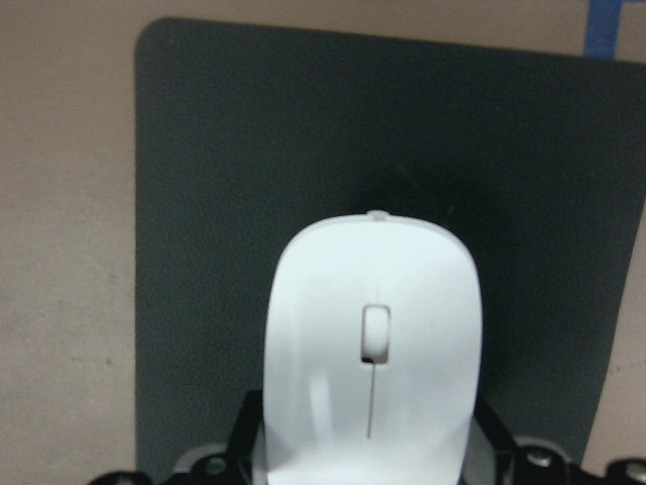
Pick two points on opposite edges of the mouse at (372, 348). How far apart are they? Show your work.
Physical size: about 6.3 cm
Endpoints: (264, 348), (480, 348)
Size in the image = 480 - 264 = 216 px
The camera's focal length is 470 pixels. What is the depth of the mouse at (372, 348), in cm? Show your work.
Distance from the camera = focal length * physical size / size in the image = 470 * 6.3 / 216 = 13.7 cm
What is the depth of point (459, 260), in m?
0.137
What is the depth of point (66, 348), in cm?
16.7
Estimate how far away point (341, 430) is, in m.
0.139
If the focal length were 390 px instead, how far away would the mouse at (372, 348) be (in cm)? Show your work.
Distance from the camera = focal length * physical size / size in the image = 390 * 6.3 / 216 = 11.4 cm
